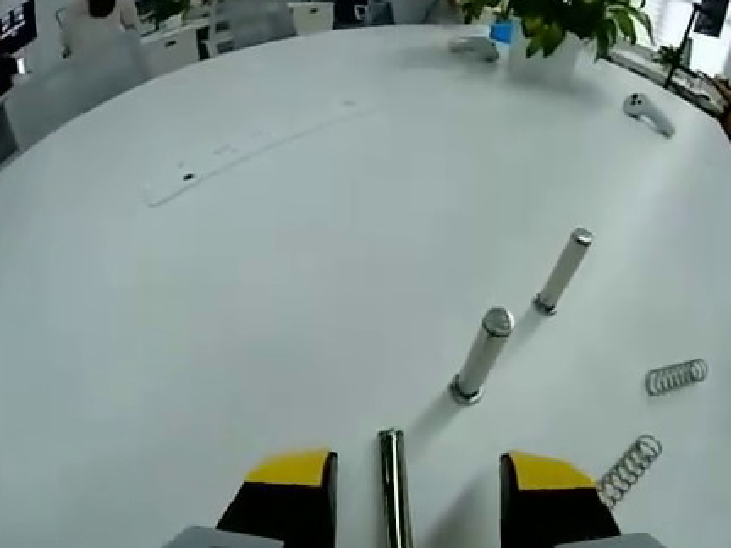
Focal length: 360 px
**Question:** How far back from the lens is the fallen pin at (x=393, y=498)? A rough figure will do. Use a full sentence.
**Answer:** As far as I can tell, the fallen pin at (x=393, y=498) is 5 inches from the camera.

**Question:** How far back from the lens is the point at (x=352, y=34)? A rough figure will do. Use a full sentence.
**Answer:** As far as I can tell, the point at (x=352, y=34) is 34 inches from the camera.

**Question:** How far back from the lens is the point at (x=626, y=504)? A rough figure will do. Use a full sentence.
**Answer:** As far as I can tell, the point at (x=626, y=504) is 4 inches from the camera.

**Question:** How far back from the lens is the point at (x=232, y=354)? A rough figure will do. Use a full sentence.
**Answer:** As far as I can tell, the point at (x=232, y=354) is 7 inches from the camera.

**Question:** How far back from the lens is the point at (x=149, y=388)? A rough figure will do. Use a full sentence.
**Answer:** As far as I can tell, the point at (x=149, y=388) is 6 inches from the camera.

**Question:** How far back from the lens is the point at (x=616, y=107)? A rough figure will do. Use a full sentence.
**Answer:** As far as I can tell, the point at (x=616, y=107) is 22 inches from the camera.

